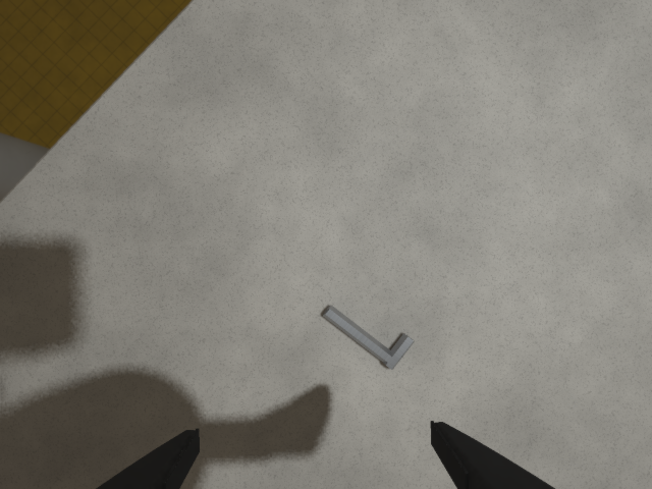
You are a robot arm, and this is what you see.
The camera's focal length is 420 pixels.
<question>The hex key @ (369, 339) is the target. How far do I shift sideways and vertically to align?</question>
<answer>About 3.3 cm to the right and 1.2 cm up.</answer>
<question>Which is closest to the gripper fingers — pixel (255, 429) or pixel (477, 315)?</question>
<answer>Pixel (255, 429), it's closer.</answer>
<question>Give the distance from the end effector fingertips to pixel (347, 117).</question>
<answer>It measures 18.2 cm.</answer>
